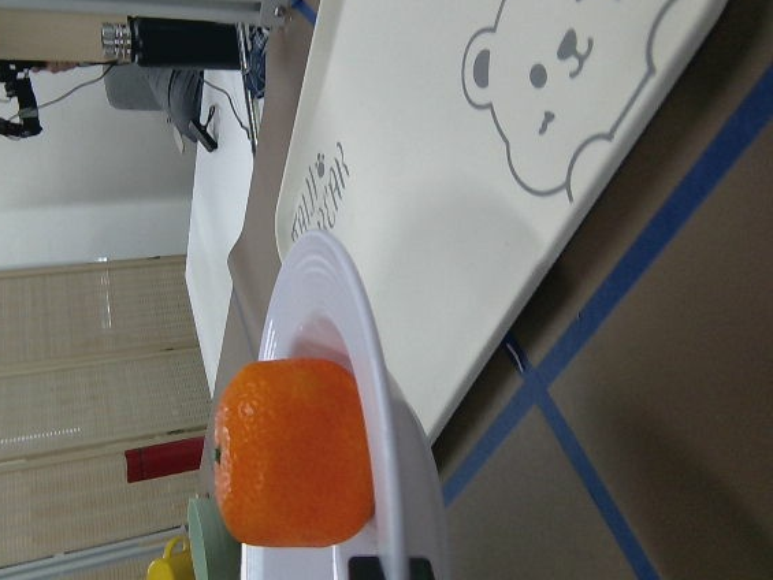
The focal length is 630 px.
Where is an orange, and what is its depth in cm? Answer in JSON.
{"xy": [290, 457], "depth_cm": 18.5}
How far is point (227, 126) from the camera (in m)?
1.196
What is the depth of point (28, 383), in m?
2.076
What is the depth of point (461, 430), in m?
0.332
